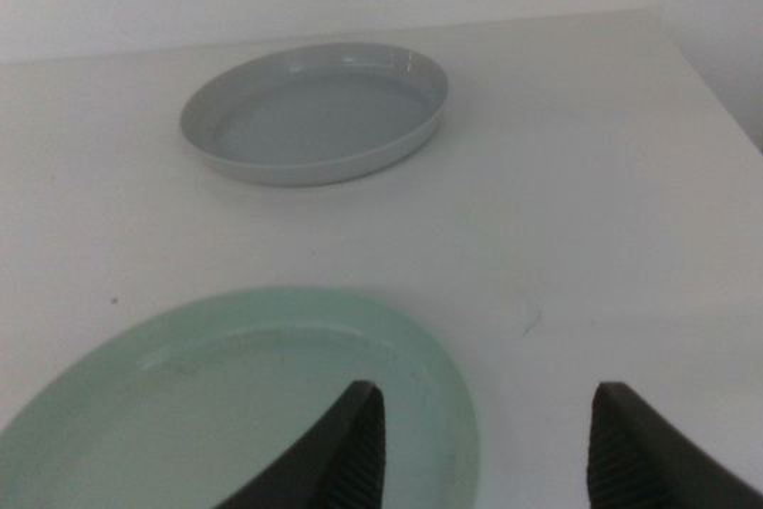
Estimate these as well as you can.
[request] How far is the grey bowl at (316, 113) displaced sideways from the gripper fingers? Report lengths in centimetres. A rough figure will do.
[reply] left by 11
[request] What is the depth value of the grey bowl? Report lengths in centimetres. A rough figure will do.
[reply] 48
